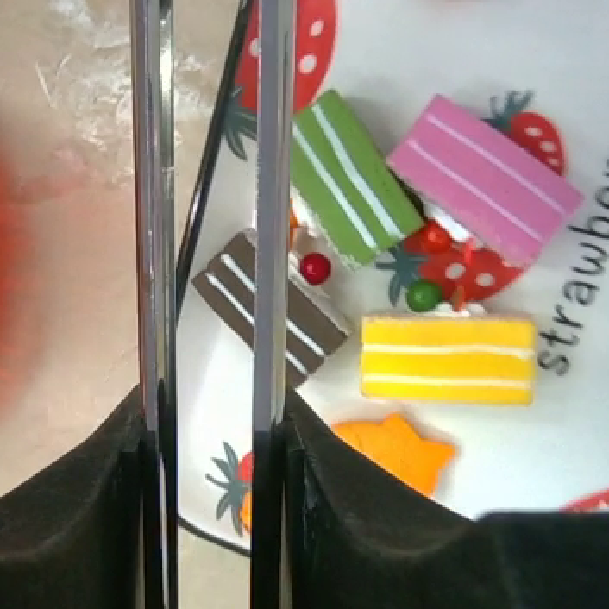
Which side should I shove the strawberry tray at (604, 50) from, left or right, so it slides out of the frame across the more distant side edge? right
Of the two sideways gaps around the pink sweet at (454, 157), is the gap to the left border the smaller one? no
